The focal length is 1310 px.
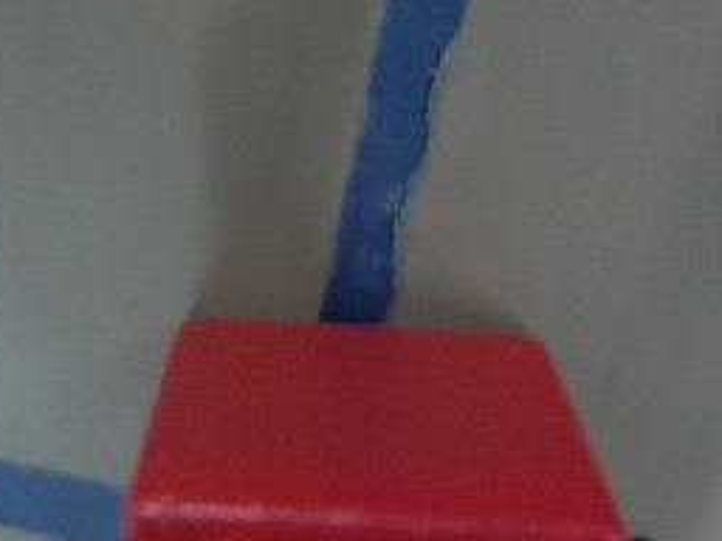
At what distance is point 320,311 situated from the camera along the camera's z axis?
17.5 cm

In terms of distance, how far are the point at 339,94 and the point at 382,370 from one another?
3.5 cm

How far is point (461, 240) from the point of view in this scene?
0.172m

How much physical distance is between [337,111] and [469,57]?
0.058 feet

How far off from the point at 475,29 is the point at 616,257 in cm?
3.5

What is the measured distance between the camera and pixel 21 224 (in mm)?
170

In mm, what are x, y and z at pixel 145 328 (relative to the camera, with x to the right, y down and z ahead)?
(-29, 8, 175)

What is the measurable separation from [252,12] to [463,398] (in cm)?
5.3

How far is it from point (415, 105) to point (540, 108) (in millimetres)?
15

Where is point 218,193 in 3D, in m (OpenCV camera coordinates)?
(-0.018, -0.010, 0.169)

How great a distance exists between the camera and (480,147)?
0.551 ft

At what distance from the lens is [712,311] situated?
0.578 feet

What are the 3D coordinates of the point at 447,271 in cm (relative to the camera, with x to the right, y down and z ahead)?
(1.1, 0.0, 17.3)

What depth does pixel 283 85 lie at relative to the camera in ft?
0.539

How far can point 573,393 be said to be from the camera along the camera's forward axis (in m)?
0.180

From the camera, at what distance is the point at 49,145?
16.6 centimetres

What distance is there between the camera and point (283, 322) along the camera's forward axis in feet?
0.572
